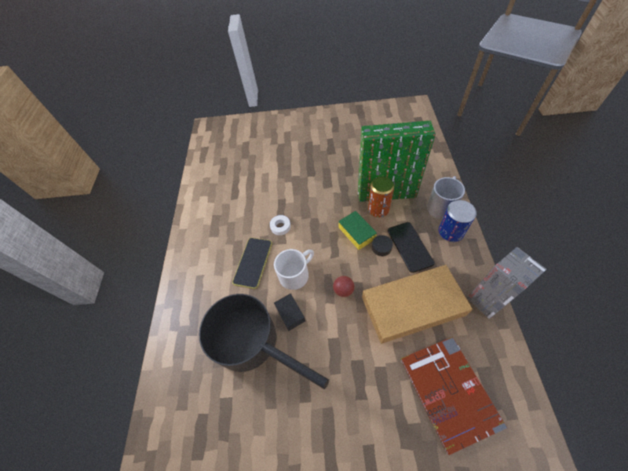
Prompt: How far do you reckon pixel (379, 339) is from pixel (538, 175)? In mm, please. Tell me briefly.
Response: The distance separating pixel (379, 339) and pixel (538, 175) is roughly 1663 mm.

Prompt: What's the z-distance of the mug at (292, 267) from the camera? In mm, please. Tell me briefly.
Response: Measured from the camera, the mug at (292, 267) is 943 mm away.

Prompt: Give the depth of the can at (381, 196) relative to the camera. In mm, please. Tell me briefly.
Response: Along the camera's viewing axis, the can at (381, 196) is 926 mm out.

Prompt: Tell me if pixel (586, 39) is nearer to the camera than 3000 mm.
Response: yes

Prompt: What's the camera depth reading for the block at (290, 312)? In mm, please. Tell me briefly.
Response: The z-distance from the camera to the block at (290, 312) is 841 mm.

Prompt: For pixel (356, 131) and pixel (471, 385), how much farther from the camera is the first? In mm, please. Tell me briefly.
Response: Along the optical axis, pixel (356, 131) is offset behind pixel (471, 385) by 494 mm.

